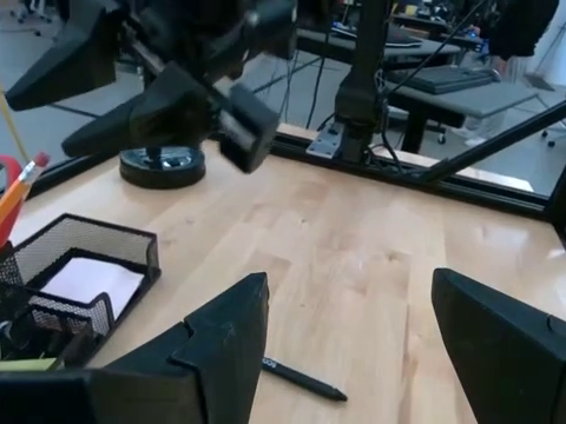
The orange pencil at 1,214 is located 10.5in from the end effector's fingertips.
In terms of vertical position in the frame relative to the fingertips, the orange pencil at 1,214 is further up.
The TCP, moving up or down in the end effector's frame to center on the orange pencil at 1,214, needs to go 1.3in down.
